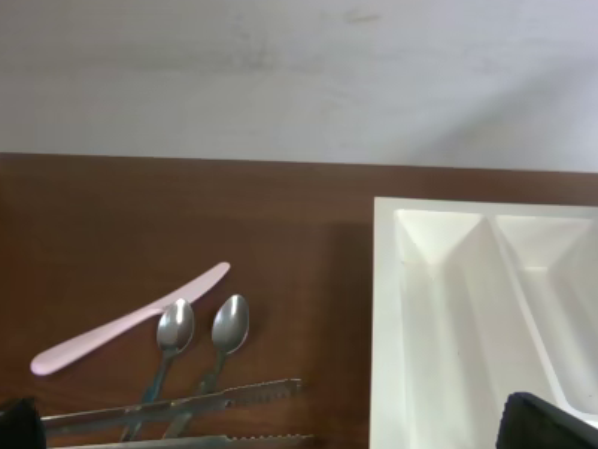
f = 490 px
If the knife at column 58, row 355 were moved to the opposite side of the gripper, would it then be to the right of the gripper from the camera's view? yes
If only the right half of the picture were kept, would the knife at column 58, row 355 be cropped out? yes
